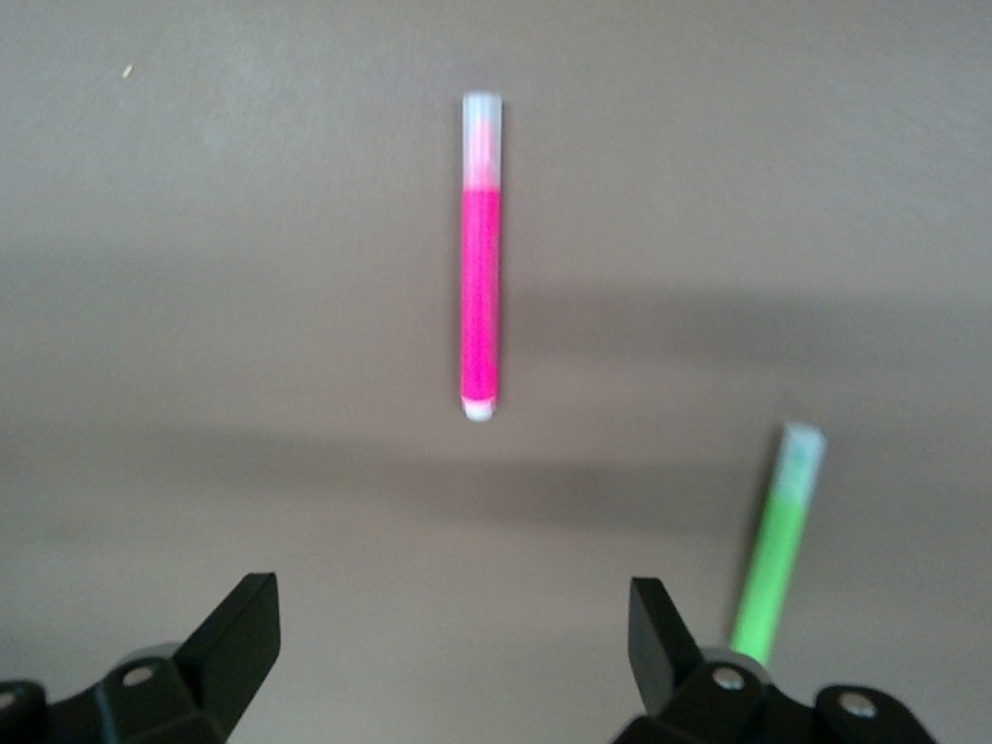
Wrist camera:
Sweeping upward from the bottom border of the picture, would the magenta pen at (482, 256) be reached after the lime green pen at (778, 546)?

Yes

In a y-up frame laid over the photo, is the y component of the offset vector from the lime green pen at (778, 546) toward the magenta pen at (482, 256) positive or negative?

Positive

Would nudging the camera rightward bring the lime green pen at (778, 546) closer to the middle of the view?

Yes

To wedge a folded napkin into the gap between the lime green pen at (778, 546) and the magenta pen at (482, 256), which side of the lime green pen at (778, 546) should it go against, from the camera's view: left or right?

Left

